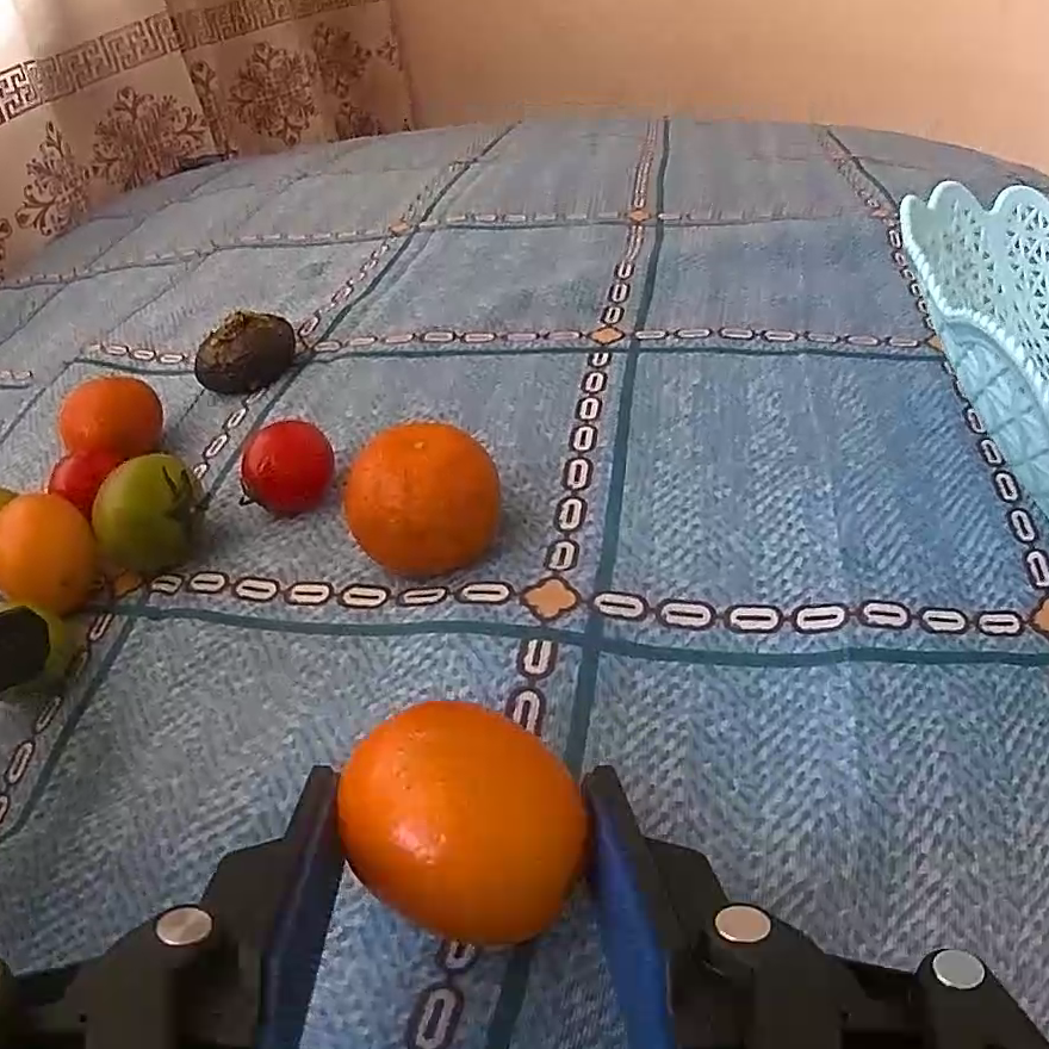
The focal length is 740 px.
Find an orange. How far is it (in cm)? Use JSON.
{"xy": [461, 821], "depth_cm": 9.9}
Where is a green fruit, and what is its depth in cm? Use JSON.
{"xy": [150, 498], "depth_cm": 19.0}
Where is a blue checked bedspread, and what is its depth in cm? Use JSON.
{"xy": [773, 584], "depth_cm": 16.3}
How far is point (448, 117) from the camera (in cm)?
107.3
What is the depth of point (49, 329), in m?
0.363
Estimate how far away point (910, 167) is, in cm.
34.0
